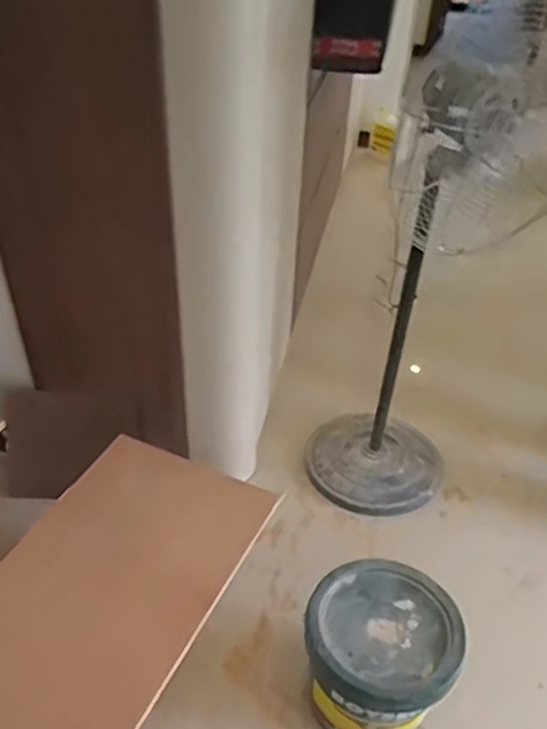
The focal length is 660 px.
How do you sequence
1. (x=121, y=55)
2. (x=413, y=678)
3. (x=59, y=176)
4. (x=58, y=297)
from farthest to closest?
(x=58, y=297)
(x=59, y=176)
(x=121, y=55)
(x=413, y=678)

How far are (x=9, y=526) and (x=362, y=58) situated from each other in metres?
1.603

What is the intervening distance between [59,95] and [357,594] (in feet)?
4.174

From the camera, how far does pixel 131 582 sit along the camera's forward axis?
1.193 m

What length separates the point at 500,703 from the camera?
4.612ft

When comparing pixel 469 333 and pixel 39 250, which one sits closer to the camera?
pixel 39 250

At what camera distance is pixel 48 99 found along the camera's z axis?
59.89 inches

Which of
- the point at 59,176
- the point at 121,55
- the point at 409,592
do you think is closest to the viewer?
the point at 409,592

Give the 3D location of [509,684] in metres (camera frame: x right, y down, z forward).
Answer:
(0.523, 0.715, 1.439)

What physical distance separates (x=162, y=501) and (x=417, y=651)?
0.574m

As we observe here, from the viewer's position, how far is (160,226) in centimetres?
185.4

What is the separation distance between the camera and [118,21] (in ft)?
4.750

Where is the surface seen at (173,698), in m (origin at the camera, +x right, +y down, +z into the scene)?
(-0.215, 0.718, 1.323)

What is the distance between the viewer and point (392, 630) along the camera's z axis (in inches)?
48.83

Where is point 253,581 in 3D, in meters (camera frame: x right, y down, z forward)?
(-0.053, 0.569, 1.666)

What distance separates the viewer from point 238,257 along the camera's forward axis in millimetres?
1624

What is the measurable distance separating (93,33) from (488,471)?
1.548 m

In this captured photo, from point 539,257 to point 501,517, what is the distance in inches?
30.42

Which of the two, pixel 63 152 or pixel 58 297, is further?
pixel 58 297

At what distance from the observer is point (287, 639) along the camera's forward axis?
5.160 feet

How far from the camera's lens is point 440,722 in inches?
53.79

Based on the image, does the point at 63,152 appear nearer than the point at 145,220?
Yes

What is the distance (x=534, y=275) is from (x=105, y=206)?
4.141 ft
